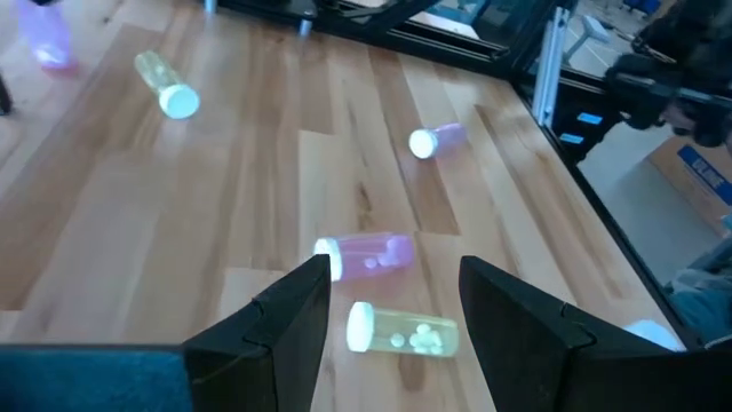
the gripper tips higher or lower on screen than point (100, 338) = higher
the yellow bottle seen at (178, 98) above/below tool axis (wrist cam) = up by 1.5 inches
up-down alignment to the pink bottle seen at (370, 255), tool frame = down by 2.0 inches
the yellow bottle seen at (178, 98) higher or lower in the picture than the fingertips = higher
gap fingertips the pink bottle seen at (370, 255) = 4.8 inches
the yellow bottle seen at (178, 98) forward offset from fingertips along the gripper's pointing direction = 7.5 inches
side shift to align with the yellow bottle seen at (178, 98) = left by 6.0 inches
